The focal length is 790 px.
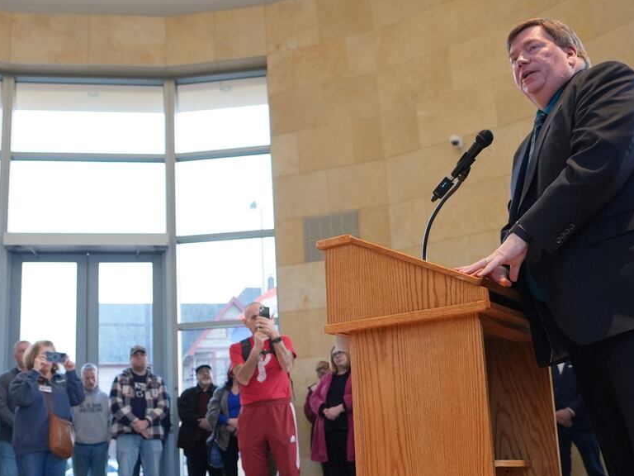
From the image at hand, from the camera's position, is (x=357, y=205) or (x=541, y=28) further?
(x=357, y=205)

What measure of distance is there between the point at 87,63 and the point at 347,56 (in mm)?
2958

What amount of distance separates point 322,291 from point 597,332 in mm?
6477

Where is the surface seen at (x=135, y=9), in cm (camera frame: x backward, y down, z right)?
(-926, -267, -214)

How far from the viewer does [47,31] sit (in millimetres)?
8971

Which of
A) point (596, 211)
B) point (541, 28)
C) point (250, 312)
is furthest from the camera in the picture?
point (250, 312)

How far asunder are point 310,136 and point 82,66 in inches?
110

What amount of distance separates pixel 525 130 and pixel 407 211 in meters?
1.32

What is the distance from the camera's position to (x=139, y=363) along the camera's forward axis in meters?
7.31

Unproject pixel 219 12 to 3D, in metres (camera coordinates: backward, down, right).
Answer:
(-9.32, -2.62, -1.16)

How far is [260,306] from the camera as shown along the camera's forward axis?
4.88 m

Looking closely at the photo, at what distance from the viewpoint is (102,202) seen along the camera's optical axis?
884 cm

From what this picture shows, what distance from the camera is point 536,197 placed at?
2.09 meters

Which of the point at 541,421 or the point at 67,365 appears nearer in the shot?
the point at 541,421

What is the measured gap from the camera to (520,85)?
2262 millimetres

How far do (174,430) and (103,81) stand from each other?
13.6ft

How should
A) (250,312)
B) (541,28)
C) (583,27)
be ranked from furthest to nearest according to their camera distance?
1. (583,27)
2. (250,312)
3. (541,28)

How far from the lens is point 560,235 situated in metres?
1.87

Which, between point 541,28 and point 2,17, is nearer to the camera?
point 541,28

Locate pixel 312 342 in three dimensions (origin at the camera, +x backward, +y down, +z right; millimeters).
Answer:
(-8133, 1082, -58)

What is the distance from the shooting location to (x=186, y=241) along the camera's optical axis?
8.85 metres

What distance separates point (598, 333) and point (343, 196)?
22.0 ft

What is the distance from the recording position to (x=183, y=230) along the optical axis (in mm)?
8915
